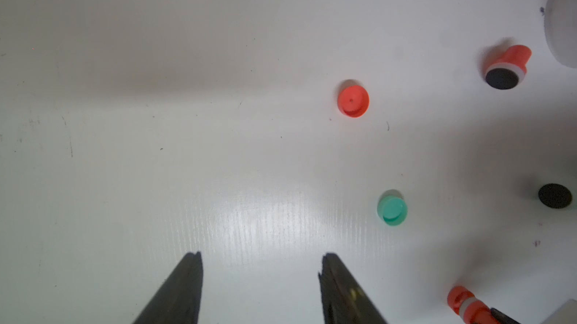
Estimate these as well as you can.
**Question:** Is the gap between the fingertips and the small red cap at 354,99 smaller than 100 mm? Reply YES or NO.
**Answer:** NO

